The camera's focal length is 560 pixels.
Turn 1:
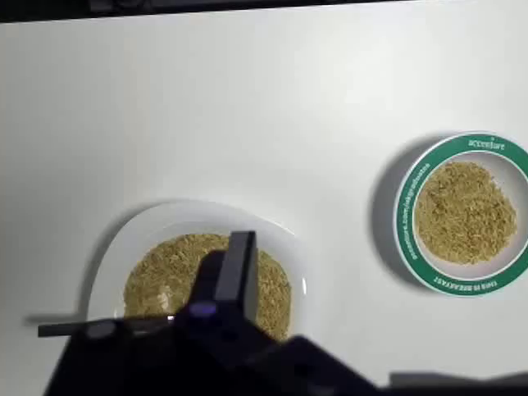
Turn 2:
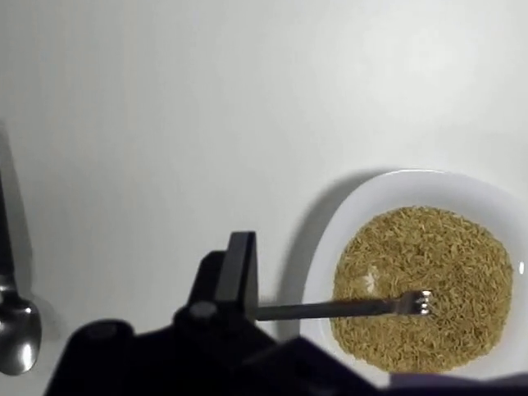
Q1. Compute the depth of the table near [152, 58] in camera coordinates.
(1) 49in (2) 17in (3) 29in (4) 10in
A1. (2) 17in

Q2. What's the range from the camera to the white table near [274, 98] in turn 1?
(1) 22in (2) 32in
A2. (1) 22in

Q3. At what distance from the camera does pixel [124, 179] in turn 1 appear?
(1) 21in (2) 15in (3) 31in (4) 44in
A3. (1) 21in

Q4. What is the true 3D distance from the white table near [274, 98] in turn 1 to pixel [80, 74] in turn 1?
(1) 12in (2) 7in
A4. (2) 7in

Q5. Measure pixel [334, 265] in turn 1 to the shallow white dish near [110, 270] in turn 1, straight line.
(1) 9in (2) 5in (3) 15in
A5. (1) 9in

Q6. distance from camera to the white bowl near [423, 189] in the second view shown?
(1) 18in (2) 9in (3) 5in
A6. (1) 18in

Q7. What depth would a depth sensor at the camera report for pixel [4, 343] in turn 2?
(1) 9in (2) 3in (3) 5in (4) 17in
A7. (4) 17in

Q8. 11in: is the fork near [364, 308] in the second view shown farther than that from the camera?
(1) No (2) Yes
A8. (2) Yes

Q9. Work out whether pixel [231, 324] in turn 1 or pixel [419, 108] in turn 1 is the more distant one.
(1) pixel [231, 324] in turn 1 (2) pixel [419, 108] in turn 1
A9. (2) pixel [419, 108] in turn 1

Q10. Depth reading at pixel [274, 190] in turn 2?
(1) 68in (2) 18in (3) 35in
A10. (2) 18in

